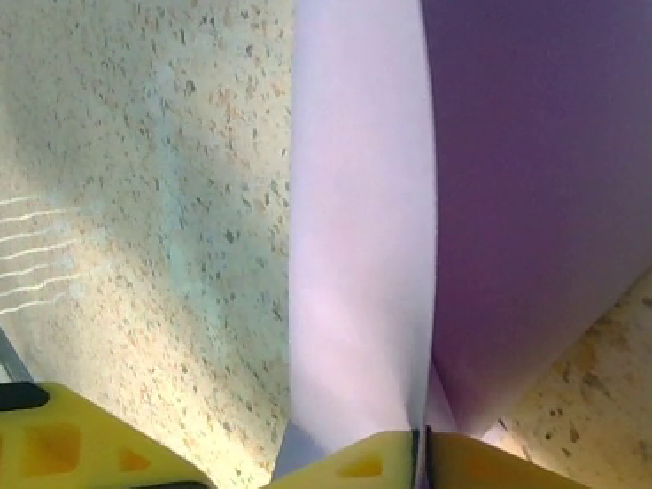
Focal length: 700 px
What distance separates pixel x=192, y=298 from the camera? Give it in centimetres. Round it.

About 20cm.

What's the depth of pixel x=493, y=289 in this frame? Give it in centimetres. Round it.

About 9cm.

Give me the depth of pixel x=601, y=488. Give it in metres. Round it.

About 0.09m.

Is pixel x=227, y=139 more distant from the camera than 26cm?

No.

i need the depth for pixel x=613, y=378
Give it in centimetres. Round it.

About 8cm.

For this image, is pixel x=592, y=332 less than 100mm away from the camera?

Yes.

